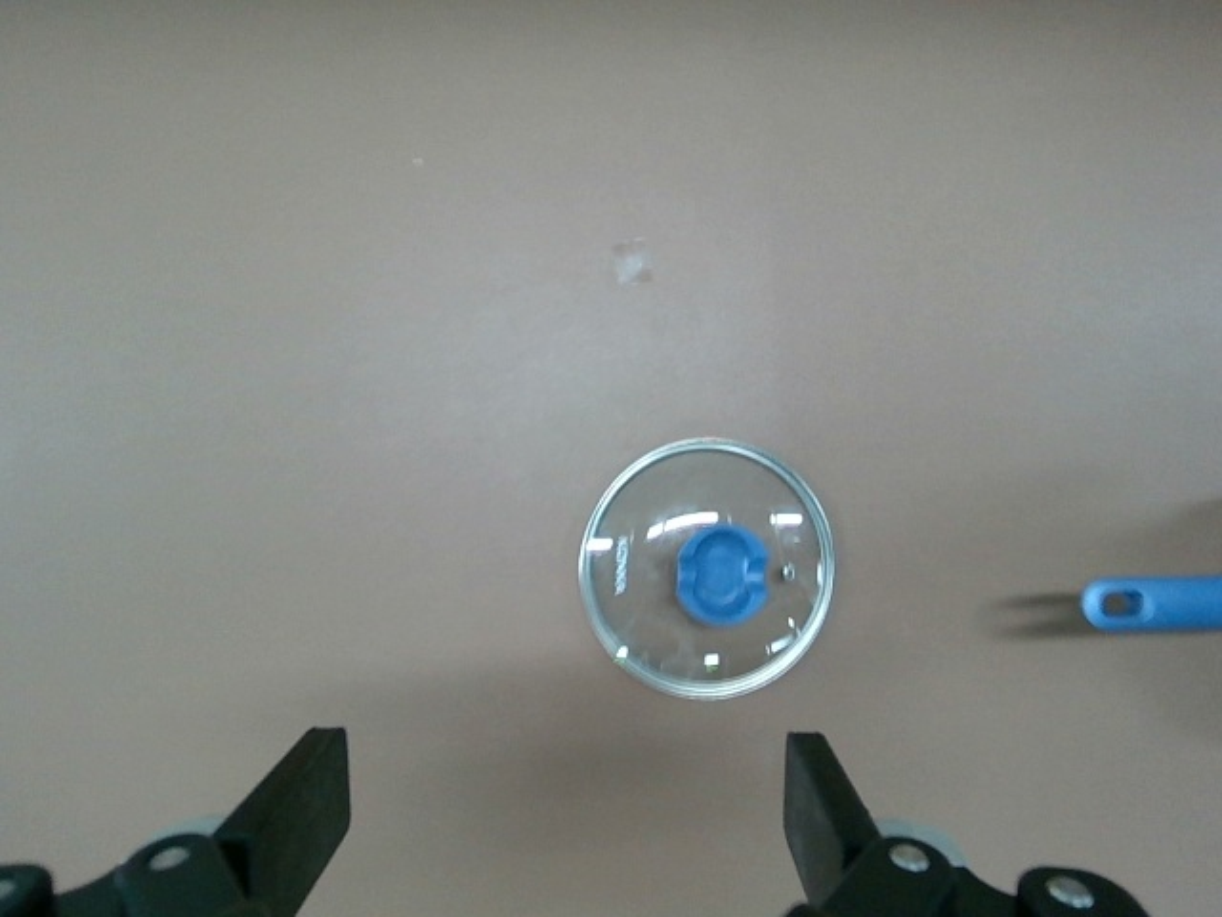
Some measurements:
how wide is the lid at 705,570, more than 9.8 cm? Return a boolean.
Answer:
true
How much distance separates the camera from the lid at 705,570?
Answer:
The camera is separated from the lid at 705,570 by 461 mm.
